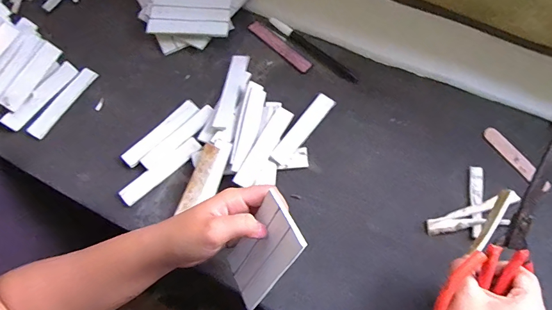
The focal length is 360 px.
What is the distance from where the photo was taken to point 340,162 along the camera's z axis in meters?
0.430

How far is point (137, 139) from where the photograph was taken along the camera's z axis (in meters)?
0.444

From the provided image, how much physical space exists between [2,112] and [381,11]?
0.508 meters

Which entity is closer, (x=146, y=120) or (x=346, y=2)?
(x=146, y=120)

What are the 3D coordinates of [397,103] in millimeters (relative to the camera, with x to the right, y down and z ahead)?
(153, -65, 454)

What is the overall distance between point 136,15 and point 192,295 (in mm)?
429

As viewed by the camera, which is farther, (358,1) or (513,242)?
(358,1)

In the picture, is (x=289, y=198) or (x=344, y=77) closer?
(x=289, y=198)

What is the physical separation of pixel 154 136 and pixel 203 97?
0.079 metres

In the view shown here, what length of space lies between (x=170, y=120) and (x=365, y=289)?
302 mm

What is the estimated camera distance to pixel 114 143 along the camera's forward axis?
1.466ft

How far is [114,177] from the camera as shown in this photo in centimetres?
43.6

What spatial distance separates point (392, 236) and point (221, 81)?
279mm

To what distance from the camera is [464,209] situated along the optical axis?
403 millimetres

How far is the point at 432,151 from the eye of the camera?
43.0 centimetres

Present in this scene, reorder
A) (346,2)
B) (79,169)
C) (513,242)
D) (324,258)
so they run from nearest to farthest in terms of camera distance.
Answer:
1. (513,242)
2. (324,258)
3. (79,169)
4. (346,2)

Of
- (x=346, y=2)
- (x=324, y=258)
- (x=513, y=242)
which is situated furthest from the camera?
(x=346, y=2)

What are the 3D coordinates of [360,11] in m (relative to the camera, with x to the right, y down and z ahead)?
(0.117, -0.199, 0.500)

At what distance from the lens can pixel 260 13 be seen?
49.5 centimetres

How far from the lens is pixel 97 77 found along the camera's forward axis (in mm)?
477

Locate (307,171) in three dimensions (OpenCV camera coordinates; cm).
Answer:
(3.7, 2.0, 42.7)

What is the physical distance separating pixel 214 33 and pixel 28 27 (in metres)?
0.240

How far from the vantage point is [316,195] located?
0.420 m
